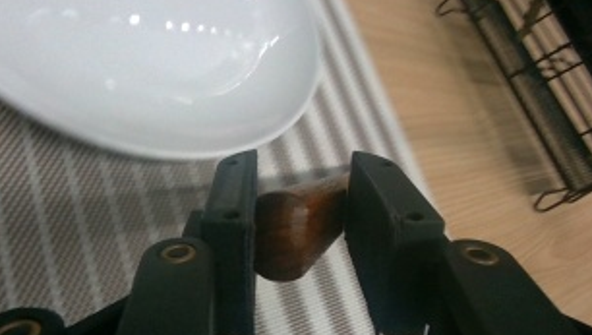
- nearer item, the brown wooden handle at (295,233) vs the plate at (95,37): The brown wooden handle
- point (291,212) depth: 9 cm
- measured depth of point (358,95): 28 cm
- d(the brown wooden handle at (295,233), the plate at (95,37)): 15 cm
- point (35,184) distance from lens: 14 cm
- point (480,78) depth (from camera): 41 cm
